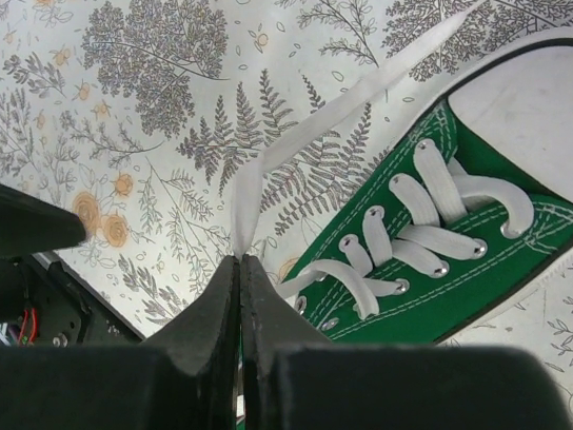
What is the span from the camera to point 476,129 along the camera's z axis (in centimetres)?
20.1

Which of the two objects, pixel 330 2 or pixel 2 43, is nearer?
pixel 330 2

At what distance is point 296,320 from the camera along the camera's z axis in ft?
0.301

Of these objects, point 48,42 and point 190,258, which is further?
point 48,42

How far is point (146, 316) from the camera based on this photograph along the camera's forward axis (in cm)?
35.5

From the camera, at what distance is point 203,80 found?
1.029 ft

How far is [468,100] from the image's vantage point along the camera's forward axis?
20.6 centimetres

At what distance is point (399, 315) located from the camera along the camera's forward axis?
0.690 ft

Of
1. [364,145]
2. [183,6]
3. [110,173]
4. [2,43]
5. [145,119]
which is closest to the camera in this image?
[364,145]

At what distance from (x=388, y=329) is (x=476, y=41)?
147mm

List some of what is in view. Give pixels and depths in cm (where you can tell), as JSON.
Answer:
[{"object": "shoe", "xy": [467, 257], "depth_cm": 20.0}, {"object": "white lace", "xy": [341, 110]}]

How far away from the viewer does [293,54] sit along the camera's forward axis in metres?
0.280

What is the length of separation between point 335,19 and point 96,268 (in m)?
0.276

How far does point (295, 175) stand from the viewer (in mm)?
285

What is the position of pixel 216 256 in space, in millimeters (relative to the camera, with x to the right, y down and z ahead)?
(-50, 29, 318)

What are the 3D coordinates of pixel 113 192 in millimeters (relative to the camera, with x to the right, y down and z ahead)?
(-144, -19, 366)

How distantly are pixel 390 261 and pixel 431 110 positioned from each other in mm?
74

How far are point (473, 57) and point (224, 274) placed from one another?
0.596 feet
